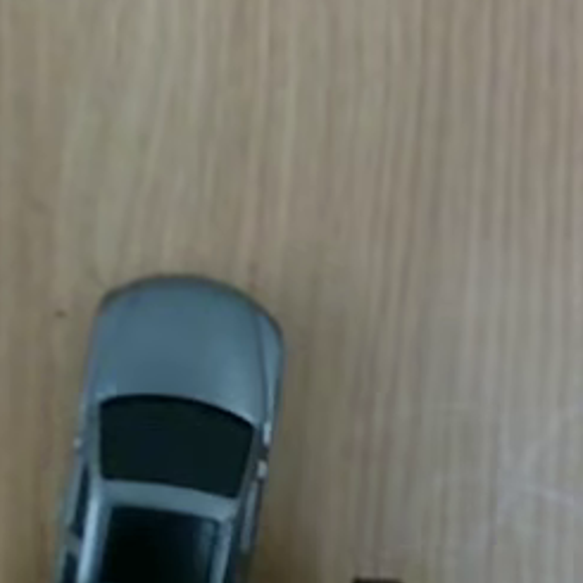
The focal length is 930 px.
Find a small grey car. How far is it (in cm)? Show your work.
Pixel: (160, 519)
Endpoints: (63, 512), (253, 542)
Size in the image = √((253 - 63)² + (542 - 512)²) = 192 px
Real size ≈ 2.5 cm
Depth = focal length × real size / size in the image = 930 × 2.5 / 192 = 12.1 cm
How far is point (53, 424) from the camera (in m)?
0.14
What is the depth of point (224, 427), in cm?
12.2
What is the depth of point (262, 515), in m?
0.14
